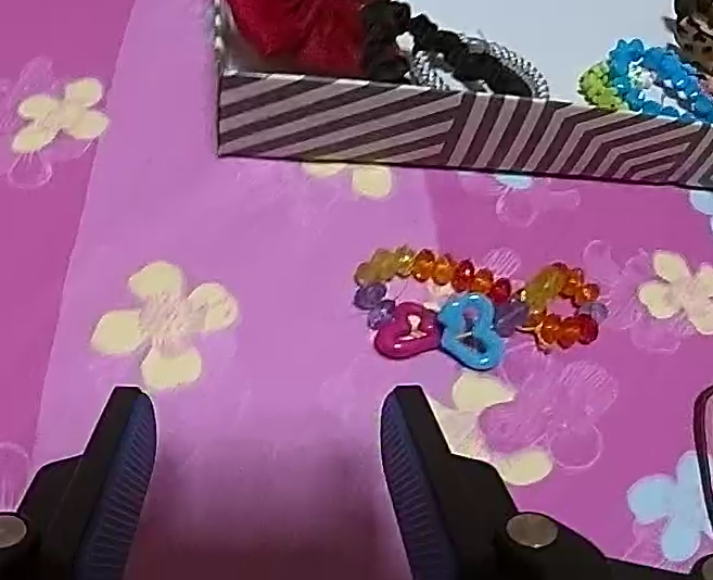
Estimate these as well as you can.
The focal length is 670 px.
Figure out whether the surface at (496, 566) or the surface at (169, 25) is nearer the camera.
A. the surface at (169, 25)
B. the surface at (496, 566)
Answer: B.
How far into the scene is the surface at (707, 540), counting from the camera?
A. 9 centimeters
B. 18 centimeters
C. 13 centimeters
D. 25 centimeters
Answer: B.
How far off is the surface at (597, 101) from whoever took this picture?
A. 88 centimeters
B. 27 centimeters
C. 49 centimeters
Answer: B.
